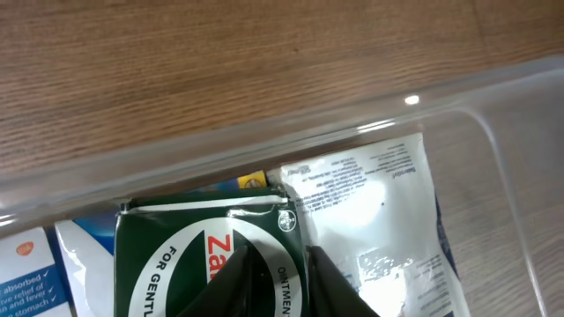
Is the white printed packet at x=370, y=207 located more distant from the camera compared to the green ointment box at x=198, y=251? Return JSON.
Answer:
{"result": true}
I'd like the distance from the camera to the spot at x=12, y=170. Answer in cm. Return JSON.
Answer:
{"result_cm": 12.3}
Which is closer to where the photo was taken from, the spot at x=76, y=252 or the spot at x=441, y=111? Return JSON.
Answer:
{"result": "spot at x=76, y=252"}
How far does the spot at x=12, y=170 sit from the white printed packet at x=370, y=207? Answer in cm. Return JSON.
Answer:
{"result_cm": 15.6}
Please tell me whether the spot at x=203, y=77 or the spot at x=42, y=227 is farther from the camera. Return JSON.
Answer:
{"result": "spot at x=203, y=77"}
